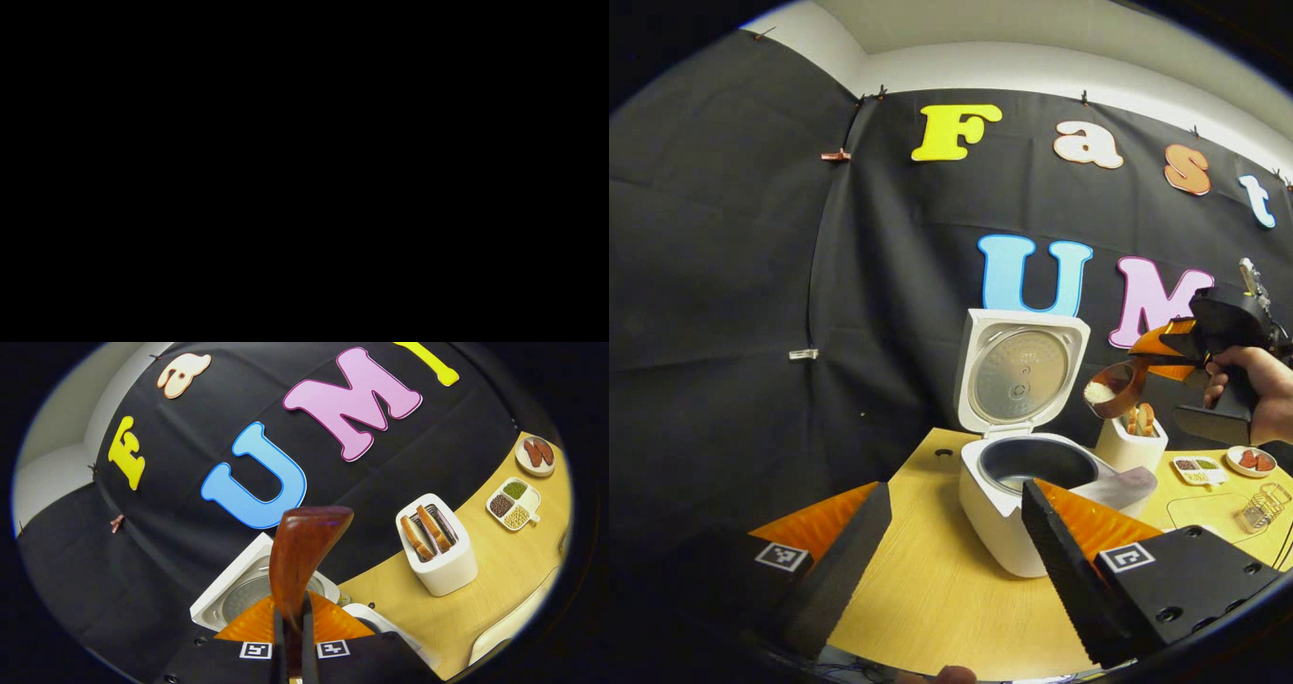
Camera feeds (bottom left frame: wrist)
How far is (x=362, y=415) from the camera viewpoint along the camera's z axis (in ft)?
1.451

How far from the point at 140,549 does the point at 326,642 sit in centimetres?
104.9

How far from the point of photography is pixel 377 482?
532 millimetres

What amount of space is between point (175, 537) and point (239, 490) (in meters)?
0.403

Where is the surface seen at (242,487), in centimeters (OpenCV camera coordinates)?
(-20.1, -9.6, 57.9)

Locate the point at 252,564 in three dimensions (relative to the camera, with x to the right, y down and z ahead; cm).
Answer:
(-7.4, 8.4, 25.4)

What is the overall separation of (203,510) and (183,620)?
671 mm

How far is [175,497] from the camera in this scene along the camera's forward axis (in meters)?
0.603

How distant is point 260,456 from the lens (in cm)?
53.1

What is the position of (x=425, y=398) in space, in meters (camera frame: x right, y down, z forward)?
(0.385, -0.392, 0.376)

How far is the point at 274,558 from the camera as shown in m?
0.091

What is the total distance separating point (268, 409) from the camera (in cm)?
46.9

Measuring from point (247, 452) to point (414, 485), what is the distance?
53.4 cm

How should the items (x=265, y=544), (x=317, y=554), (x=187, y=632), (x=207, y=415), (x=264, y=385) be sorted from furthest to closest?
(x=187, y=632)
(x=207, y=415)
(x=264, y=385)
(x=265, y=544)
(x=317, y=554)

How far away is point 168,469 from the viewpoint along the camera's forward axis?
0.561m

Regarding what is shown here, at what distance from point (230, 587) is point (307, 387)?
57.2cm

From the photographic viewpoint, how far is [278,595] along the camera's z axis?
0.316 feet

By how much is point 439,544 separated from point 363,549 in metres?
0.393

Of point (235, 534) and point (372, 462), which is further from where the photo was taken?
point (235, 534)

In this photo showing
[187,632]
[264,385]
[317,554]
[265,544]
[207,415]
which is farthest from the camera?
[187,632]

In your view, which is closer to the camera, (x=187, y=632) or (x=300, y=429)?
(x=300, y=429)

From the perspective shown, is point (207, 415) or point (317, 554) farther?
point (207, 415)

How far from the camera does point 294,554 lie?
0.087m
